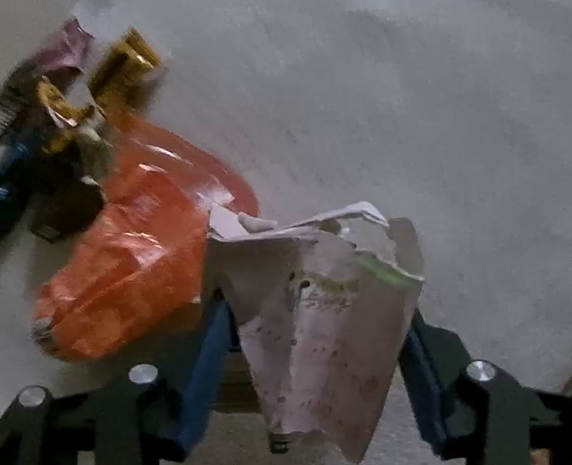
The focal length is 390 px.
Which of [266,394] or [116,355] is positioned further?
[116,355]

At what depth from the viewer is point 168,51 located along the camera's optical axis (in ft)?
0.818

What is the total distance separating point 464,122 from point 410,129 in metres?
0.025

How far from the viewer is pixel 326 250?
105 millimetres

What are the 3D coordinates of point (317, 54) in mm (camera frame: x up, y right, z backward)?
(96, 16, -197)

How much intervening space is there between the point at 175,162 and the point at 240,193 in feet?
0.112

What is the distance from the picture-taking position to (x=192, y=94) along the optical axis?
224mm

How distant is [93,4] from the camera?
33.6 cm

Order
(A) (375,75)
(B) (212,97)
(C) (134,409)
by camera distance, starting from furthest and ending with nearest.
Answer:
(B) (212,97), (A) (375,75), (C) (134,409)

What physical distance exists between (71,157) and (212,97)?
0.338 feet

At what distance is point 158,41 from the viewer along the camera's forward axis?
10.21 inches

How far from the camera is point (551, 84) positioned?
0.143 m

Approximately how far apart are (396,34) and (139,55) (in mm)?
152

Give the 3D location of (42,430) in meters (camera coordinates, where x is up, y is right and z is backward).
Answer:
(-0.042, -0.050, -0.061)

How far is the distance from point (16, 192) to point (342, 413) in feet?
0.921

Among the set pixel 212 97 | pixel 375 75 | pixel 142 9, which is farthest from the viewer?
pixel 142 9

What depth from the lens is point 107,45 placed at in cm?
29.0

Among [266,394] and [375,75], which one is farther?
[375,75]

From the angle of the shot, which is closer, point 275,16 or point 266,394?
point 266,394

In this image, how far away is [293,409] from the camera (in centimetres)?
10.9

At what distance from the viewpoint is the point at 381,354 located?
97 mm

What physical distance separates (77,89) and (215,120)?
170mm

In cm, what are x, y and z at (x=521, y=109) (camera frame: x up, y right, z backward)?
(5.4, 10.5, -14.6)
